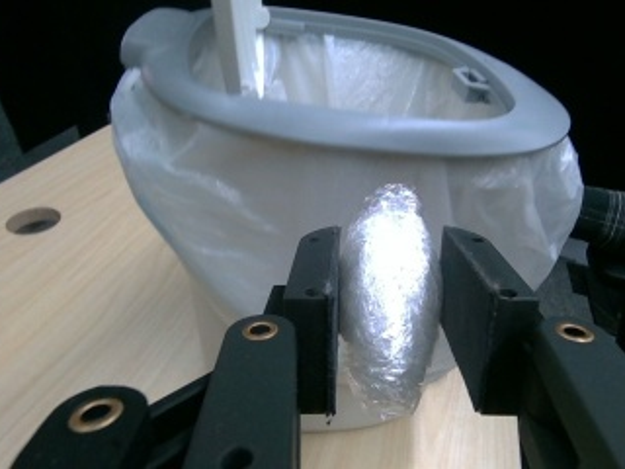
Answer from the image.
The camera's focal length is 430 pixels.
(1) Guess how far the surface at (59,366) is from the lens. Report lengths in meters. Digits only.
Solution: 0.350
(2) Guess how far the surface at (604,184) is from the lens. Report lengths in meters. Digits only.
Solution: 1.266
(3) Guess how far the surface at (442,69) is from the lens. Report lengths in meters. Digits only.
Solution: 0.282
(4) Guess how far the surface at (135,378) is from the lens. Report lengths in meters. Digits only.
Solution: 0.346
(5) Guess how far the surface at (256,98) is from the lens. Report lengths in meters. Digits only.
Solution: 0.162
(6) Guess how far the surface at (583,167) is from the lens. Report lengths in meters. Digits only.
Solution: 1.264
